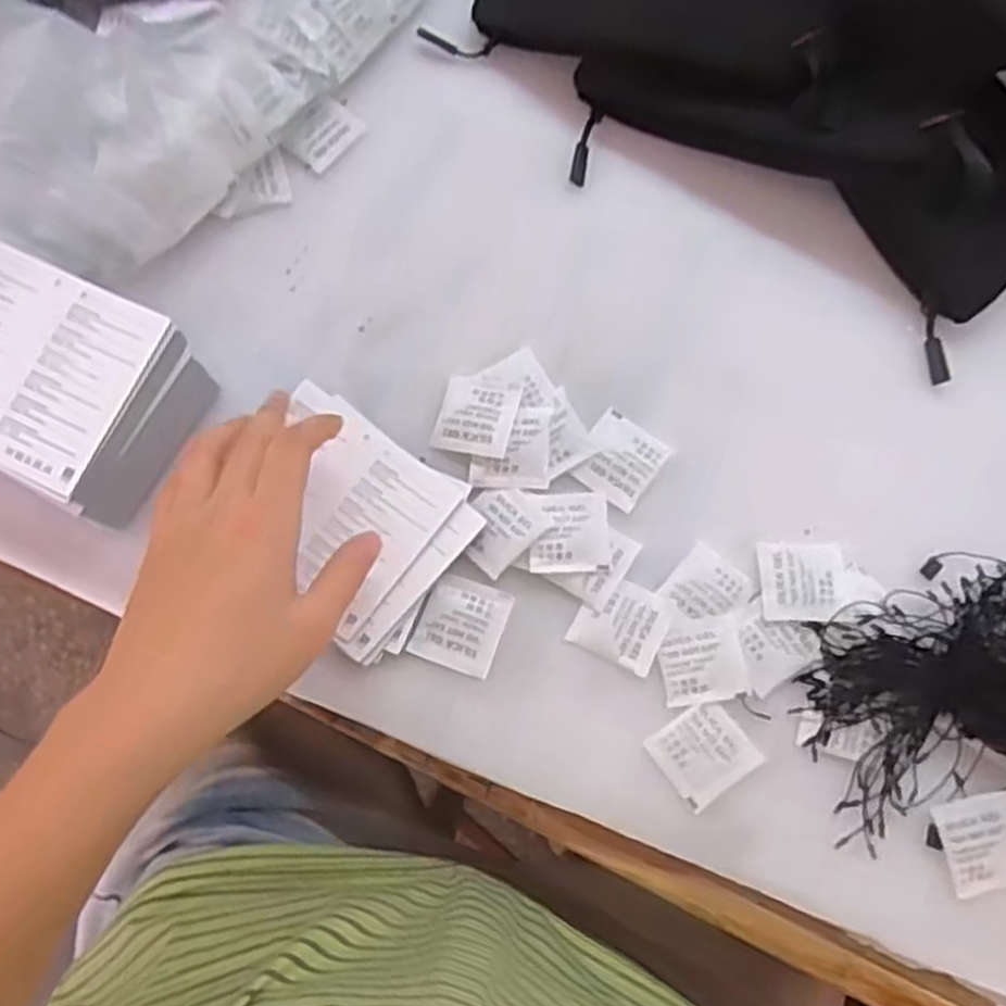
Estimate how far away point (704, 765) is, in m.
0.395
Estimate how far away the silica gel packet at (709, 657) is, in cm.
40.4
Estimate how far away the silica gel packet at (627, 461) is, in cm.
43.1
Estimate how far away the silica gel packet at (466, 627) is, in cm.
40.9
